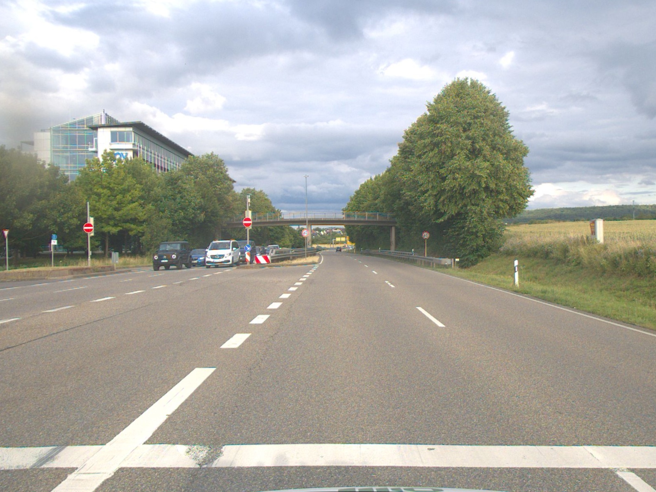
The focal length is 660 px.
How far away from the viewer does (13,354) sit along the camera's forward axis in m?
9.52

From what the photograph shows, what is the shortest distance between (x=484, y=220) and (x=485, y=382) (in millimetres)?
41334

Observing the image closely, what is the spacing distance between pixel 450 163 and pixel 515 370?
1539 inches

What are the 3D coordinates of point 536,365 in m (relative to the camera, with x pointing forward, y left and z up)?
(8.51, -2.70, -1.48)

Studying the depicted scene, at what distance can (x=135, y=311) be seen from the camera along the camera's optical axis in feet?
50.9

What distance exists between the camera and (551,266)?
1263 inches

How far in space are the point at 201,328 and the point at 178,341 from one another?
68.4 inches

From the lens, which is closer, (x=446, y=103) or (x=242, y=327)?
(x=242, y=327)

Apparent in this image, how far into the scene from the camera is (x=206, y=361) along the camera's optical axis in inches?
341

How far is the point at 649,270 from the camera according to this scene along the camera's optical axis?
22.1 m

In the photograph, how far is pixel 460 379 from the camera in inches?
299

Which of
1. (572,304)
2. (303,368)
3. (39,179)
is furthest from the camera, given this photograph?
(39,179)

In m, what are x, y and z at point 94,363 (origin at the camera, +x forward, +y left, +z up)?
(8.74, 3.03, -1.45)

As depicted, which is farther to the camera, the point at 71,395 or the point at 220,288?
the point at 220,288

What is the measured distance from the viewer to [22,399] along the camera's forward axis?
673 cm

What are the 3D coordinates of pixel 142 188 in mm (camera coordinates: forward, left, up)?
(80938, 22447, 6570)

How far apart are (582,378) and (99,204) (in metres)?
74.8

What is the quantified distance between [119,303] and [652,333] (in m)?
13.1

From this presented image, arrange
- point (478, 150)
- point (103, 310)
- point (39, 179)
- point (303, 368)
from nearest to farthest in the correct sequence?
point (303, 368)
point (103, 310)
point (478, 150)
point (39, 179)

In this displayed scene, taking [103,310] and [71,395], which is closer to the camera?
[71,395]

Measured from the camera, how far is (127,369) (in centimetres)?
837

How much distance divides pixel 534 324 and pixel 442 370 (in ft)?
19.1

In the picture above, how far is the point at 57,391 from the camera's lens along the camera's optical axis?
23.2 feet
